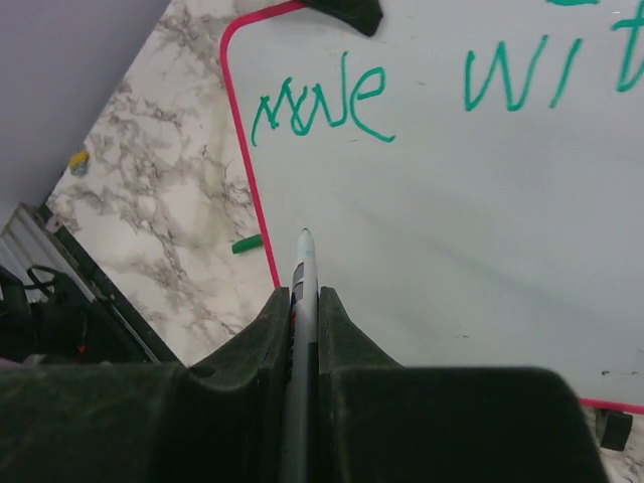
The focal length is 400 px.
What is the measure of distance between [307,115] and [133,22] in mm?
561

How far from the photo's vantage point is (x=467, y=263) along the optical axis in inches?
10.40

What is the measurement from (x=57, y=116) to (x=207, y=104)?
0.299m

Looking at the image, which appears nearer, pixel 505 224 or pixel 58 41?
pixel 505 224

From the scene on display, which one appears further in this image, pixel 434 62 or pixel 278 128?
pixel 278 128

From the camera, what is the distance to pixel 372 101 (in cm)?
24.2

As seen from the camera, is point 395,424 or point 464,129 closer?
point 395,424

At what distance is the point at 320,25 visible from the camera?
0.243 metres

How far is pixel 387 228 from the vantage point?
273mm

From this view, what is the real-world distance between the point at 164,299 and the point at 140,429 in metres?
0.482

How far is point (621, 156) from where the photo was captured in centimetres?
21.3

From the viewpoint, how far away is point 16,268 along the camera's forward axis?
62.4cm

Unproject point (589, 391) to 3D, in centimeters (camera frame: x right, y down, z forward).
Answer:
(17.5, 9.8, 25.9)

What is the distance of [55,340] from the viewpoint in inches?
18.72

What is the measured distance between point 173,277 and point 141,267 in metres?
0.060

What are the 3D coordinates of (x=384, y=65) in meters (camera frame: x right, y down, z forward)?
(0.036, -0.108, 0.238)

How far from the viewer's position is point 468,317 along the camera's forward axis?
0.275 meters
